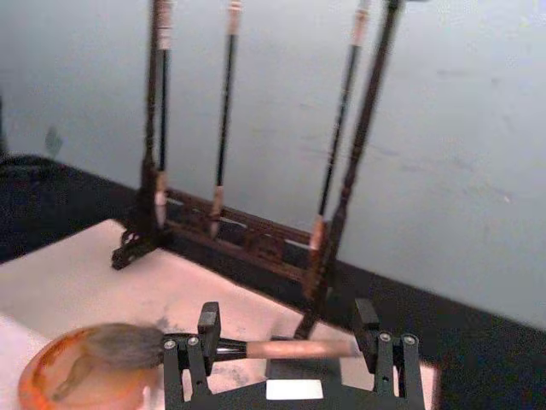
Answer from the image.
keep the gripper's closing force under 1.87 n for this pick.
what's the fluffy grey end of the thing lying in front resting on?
a round orange dish
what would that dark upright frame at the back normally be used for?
it's normally used for hanging up brushes.
Between the handle at (290, 349) and pixel (238, 213), which is further from where the shot was taken?
pixel (238, 213)
Camera distance of pixel (53, 184)? (Unit: centimeters) Digits only.
66.5
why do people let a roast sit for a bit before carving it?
resting it helps the meat hold on to its juices when it's cut.
Along the viewing direction, how far away is pixel (341, 215)? (Unit: centimeters) Digits only.
33.3
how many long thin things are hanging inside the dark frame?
three
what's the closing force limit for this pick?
the closing force has to stay under 1.87 n.
How far is pixel (252, 124) from where the picture was taken? (Unit: centimeters) Digits only.
53.6
